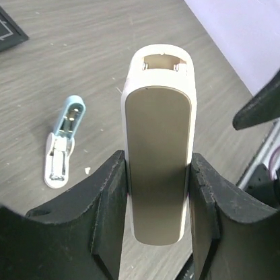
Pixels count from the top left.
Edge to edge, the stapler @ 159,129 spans twenty-seven millimetres.
